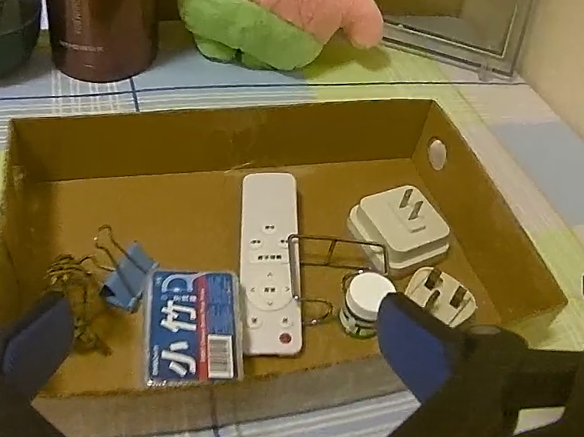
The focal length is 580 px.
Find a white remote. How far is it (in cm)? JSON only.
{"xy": [271, 261], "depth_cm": 37.4}
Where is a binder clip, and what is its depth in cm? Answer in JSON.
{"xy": [129, 275], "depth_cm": 35.2}
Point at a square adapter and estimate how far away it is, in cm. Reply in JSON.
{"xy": [401, 228], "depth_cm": 39.1}
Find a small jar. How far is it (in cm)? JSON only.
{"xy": [364, 304], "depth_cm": 33.6}
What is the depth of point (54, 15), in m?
0.506
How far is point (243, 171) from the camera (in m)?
0.458
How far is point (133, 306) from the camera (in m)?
0.348
